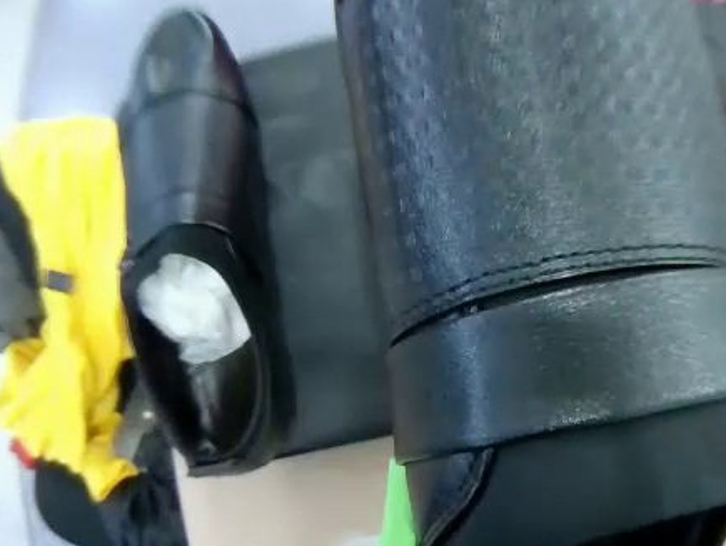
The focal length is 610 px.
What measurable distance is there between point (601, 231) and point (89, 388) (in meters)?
0.86

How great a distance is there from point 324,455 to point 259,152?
215 mm

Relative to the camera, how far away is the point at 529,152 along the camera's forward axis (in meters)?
0.08

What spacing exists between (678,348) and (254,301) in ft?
0.79

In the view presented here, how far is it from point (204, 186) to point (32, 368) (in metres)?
0.68

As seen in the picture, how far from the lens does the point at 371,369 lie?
1.195 feet

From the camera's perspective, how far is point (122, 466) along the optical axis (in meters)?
0.86

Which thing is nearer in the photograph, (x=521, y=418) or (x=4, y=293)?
(x=521, y=418)

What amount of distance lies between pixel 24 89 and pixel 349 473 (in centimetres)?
180.5

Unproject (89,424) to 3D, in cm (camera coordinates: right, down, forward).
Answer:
(-42.5, 22.2, 84.7)

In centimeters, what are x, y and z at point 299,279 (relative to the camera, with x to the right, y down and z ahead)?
(-3.9, 0.4, 36.7)

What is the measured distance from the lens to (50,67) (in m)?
1.67

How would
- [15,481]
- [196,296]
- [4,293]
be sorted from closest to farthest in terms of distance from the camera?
[196,296], [4,293], [15,481]

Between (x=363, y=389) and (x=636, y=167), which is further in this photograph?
(x=363, y=389)

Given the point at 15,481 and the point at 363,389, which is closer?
the point at 363,389

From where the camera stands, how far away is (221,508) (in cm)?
41.9

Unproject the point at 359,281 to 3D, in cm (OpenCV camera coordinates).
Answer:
(-0.2, 0.5, 36.5)

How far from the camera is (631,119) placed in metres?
0.08

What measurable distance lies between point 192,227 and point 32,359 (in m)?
0.71

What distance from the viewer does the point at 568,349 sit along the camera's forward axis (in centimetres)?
7.8

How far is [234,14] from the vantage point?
5.294ft

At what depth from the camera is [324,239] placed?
366 millimetres

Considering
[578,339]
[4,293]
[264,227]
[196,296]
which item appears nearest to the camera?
[578,339]
